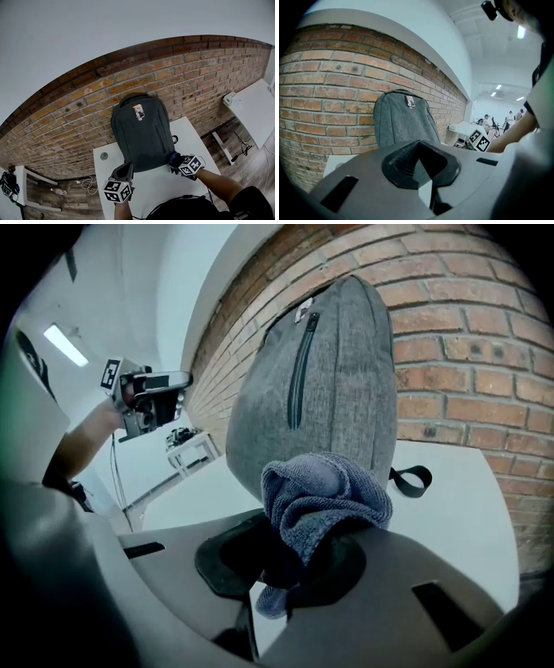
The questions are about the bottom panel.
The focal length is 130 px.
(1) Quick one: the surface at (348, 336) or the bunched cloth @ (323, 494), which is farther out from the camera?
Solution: The surface at (348, 336)
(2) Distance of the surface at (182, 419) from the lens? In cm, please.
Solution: 255 cm
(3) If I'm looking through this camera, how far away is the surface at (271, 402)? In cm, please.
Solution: 13 cm
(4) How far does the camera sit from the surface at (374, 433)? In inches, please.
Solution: 4 in
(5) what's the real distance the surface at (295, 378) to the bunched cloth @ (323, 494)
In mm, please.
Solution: 104 mm
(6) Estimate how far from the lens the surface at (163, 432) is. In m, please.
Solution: 2.34 m
